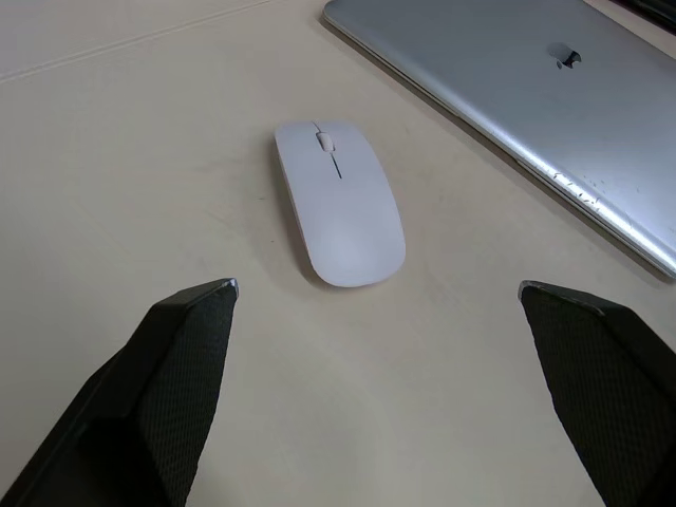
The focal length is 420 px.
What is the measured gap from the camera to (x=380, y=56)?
30.8 centimetres

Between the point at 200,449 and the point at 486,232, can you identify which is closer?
the point at 200,449

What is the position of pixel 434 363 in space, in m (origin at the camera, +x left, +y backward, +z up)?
(-0.046, -0.202, -0.054)

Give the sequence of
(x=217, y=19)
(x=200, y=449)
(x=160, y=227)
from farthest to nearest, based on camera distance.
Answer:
1. (x=217, y=19)
2. (x=160, y=227)
3. (x=200, y=449)

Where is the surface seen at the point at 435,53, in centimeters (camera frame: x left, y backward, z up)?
(-7.2, -31.0, 14.9)

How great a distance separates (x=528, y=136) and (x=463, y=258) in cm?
11.1

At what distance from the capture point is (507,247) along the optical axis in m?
0.25

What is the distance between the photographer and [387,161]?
0.27 meters

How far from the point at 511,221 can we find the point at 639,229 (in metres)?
0.08

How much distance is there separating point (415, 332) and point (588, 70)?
0.917ft

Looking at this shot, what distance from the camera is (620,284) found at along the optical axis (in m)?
0.25

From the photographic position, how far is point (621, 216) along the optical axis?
0.26 metres

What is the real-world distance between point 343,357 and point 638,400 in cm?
14.3

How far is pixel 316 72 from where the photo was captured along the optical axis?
0.990ft

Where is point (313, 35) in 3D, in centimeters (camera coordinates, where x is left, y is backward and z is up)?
(2.0, -32.5, 17.0)

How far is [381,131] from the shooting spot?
283mm

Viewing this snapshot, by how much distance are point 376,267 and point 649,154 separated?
0.23m

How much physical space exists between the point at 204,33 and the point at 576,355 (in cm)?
32.1

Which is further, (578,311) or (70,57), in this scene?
(70,57)

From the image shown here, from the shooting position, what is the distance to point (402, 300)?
8.62 inches

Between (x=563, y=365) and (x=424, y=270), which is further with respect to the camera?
(x=424, y=270)

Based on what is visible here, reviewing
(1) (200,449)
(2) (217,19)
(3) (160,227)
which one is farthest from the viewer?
(2) (217,19)

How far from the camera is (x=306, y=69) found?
11.89 inches
